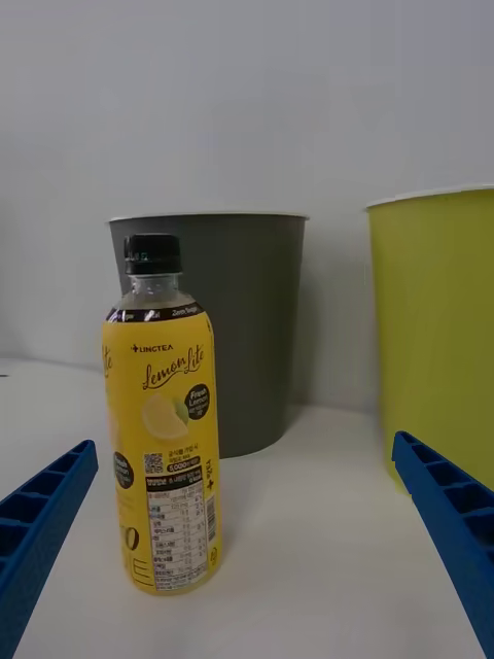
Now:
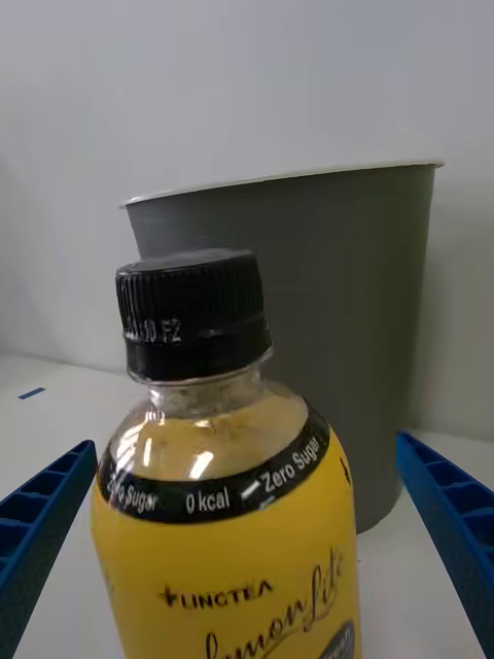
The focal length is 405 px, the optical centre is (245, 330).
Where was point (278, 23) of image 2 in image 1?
[221, 117]
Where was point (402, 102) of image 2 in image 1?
[297, 178]
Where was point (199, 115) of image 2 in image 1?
[161, 169]
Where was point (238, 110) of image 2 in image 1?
[190, 169]
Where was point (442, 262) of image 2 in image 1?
[320, 284]
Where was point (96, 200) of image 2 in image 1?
[72, 221]
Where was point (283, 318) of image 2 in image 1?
[203, 298]
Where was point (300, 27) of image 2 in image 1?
[234, 122]
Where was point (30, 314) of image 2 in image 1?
out of view
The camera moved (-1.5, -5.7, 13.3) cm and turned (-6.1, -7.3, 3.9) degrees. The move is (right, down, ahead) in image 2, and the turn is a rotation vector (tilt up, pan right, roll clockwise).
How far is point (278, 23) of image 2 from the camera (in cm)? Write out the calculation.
Match in image 1: (221, 117)
Lens distortion: too large to triangulate
Estimated depth ≈ 32.7 cm
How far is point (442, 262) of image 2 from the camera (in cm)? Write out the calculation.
Match in image 1: (320, 284)
Lens distortion: small
With the camera's turn undone = (320, 284) rotated by (6.1, 7.3, -3.9) degrees = (372, 230)
Disparity in x = 372 − 442 = -70 px
Pixels from centre = 372 − 245 = 127 px
Depth = (focal length × move right − pixels from centre × move ahead) / disparity = (405 × (-1.5) − 127 × 13.3) / (-70) = (-607.5 − 1689.1) / (-70) = -2296.6 / (-70) = 32.8 cm
